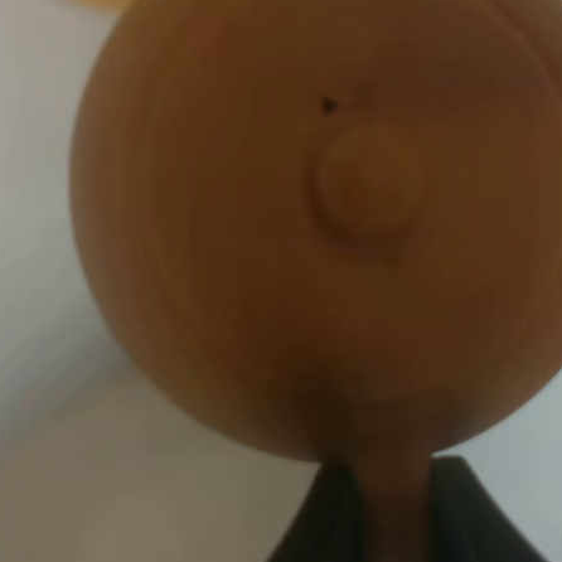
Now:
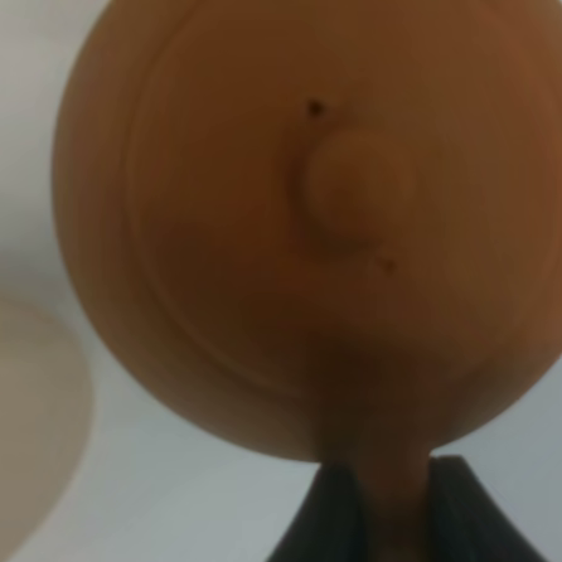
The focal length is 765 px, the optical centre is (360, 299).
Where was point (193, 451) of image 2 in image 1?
hidden
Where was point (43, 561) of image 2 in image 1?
out of view
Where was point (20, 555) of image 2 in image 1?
out of view
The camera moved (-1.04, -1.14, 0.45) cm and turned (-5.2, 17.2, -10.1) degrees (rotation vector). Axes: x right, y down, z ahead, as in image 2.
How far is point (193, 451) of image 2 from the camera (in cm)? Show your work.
Match in image 1: hidden, so can't triangulate
Depth ≈ 33.1 cm
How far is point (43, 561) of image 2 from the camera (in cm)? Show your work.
Match in image 1: out of view, so can't triangulate
Depth ≈ 28.9 cm
